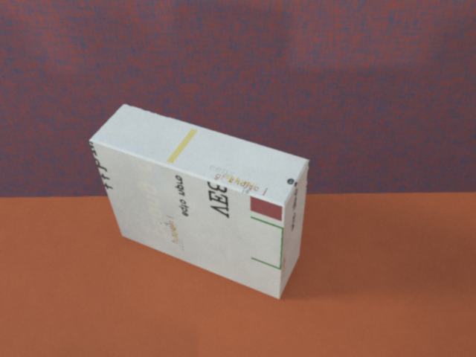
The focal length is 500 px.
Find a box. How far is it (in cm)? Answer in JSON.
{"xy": [204, 196], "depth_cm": 19.4}
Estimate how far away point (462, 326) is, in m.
0.21
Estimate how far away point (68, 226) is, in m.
0.26
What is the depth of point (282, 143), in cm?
59.4
